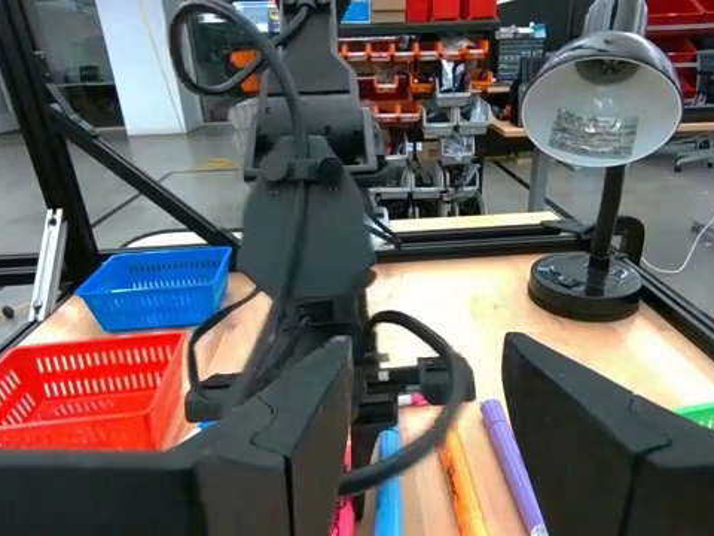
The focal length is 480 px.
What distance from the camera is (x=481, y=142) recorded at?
2209mm

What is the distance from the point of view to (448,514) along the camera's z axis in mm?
314

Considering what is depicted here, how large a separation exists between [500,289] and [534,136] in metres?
0.210

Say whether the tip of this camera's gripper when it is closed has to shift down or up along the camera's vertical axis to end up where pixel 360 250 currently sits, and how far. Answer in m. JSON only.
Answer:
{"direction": "up", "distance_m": 0.027}

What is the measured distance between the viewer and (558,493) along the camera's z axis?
0.078m

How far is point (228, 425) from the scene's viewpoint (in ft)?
0.215

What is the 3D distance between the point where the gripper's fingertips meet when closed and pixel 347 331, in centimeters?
17.2

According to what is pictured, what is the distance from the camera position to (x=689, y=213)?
3141 millimetres

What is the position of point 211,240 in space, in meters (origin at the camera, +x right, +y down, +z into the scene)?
(-0.201, -0.038, 0.676)

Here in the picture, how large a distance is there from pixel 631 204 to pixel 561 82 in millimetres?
3469

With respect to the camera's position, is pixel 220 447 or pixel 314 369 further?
pixel 314 369

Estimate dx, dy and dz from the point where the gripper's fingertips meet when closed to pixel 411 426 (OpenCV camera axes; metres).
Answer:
(0.029, 0.110, 0.281)

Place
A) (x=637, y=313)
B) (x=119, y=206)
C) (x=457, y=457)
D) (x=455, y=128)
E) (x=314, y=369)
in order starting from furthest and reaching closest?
1. (x=119, y=206)
2. (x=455, y=128)
3. (x=637, y=313)
4. (x=457, y=457)
5. (x=314, y=369)

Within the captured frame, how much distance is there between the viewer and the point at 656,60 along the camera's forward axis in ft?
1.160

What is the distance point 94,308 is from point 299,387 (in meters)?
0.539

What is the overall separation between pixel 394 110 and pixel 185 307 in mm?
1860

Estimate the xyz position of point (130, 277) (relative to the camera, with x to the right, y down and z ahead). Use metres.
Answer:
(-0.292, 0.012, 0.630)

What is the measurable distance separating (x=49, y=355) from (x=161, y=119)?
543.8 cm

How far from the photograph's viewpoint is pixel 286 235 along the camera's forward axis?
0.220 metres

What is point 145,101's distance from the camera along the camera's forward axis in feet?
17.055

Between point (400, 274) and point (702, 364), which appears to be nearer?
point (702, 364)

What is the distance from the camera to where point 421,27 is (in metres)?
2.001

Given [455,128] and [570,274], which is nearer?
[570,274]

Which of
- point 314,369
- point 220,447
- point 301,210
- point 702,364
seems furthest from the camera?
point 702,364

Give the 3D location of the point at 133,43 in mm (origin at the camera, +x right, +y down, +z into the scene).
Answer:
(-2282, -2286, 4966)

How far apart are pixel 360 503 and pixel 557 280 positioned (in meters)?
0.356

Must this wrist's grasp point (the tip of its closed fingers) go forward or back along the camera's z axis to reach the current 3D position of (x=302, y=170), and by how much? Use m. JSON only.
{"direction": "forward", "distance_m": 0.110}
